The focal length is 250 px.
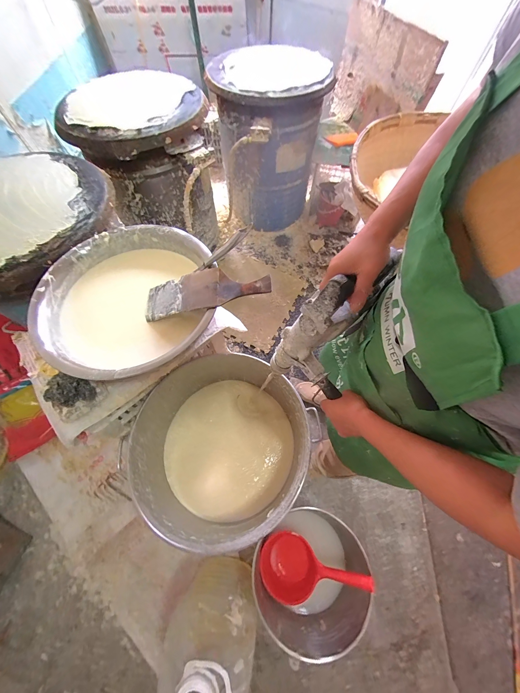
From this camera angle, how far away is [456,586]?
100.9 centimetres

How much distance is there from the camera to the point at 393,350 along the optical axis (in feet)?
1.14

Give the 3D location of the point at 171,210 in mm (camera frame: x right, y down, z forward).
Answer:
(-465, -715, 1298)

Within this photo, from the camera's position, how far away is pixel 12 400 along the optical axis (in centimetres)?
104.4

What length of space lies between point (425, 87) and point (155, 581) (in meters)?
2.36

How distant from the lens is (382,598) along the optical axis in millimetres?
970

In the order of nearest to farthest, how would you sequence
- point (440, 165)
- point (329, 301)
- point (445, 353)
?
point (445, 353)
point (440, 165)
point (329, 301)

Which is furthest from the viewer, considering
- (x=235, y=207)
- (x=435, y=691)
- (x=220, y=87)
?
(x=235, y=207)

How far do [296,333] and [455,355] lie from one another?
32.4 centimetres

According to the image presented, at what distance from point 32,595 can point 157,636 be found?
0.54 m

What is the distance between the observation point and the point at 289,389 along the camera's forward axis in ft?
2.59

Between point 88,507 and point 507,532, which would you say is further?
point 88,507

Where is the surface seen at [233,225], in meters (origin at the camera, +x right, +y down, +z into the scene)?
(-0.189, -0.881, 1.799)

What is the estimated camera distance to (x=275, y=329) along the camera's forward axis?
1468mm

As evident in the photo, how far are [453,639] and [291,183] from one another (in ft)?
7.58

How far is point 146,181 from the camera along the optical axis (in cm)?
115.7

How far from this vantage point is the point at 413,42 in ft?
3.49

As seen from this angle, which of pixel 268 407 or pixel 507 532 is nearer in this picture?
pixel 507 532

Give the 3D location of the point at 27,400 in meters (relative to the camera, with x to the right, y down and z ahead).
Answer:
(-1.008, 0.236, 1.072)

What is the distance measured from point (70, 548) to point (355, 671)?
1.20 meters

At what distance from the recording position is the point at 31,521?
108.5cm

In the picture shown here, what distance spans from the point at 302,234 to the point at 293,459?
5.119ft

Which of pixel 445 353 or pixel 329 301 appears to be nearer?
pixel 445 353
